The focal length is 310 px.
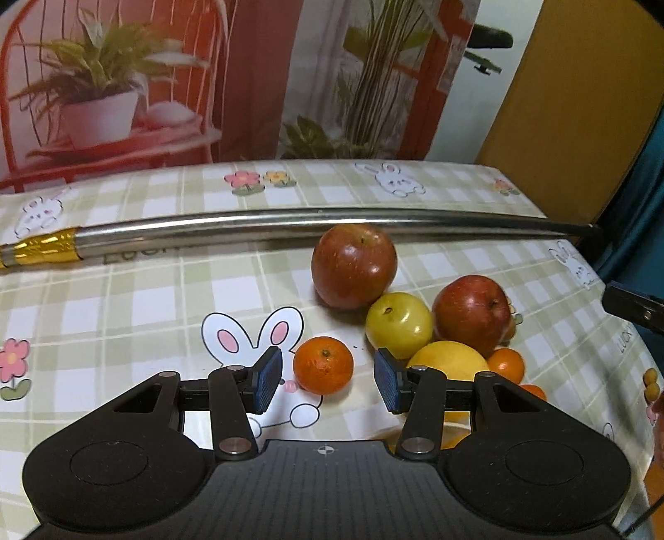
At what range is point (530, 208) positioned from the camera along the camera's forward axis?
47.1cm

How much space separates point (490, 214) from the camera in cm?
34.7

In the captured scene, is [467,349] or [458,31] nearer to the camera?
[467,349]

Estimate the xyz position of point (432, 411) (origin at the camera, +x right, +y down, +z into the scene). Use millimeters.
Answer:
(28, 35, 74)

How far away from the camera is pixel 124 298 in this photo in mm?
204

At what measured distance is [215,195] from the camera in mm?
308

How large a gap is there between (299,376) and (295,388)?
1.7 cm

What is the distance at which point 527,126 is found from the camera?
0.47 meters

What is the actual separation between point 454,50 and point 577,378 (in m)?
0.67

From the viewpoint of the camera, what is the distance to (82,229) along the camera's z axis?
0.20 meters

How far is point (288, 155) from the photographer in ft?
1.94

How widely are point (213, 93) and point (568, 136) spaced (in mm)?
673

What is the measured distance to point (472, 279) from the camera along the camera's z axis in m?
0.21

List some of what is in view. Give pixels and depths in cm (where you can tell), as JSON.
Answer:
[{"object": "dark red apple", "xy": [353, 266], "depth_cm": 20.7}, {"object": "wooden panel", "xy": [581, 104]}, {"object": "large yellow citrus", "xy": [449, 361], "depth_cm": 16.9}, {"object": "small orange tangerine", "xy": [323, 365], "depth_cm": 17.9}, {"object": "yellow-green fruit", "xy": [397, 325], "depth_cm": 19.6}, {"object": "long metal pole", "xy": [290, 224], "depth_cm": 26.2}]

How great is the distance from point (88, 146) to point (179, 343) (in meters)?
0.45

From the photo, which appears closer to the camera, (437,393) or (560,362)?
(437,393)

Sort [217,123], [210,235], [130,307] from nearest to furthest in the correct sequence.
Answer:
[130,307]
[210,235]
[217,123]

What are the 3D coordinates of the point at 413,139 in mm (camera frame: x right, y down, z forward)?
(205, -333, 659)
